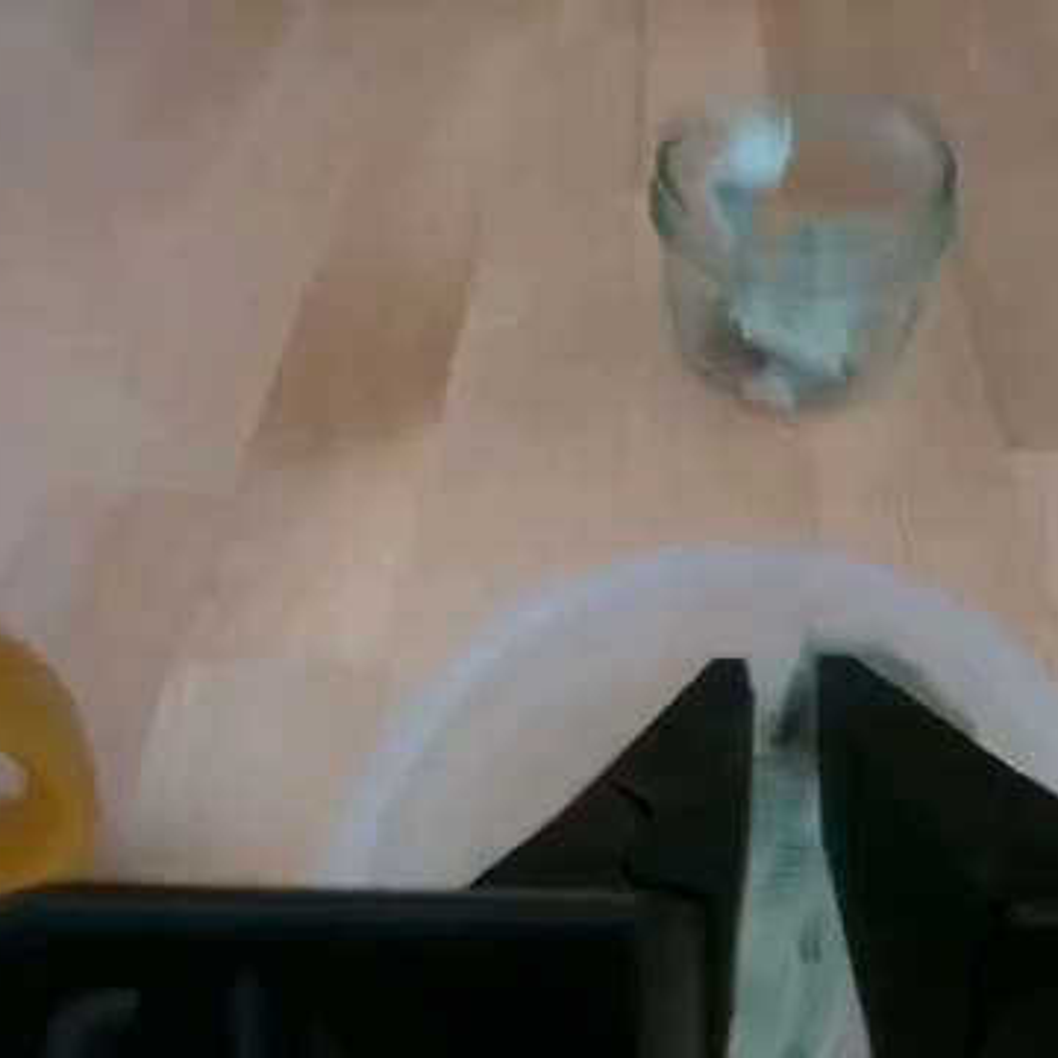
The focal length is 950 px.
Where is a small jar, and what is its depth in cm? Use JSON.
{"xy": [806, 186], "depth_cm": 23.5}
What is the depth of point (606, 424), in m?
0.241
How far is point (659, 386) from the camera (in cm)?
24.9
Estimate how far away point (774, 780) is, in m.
0.162
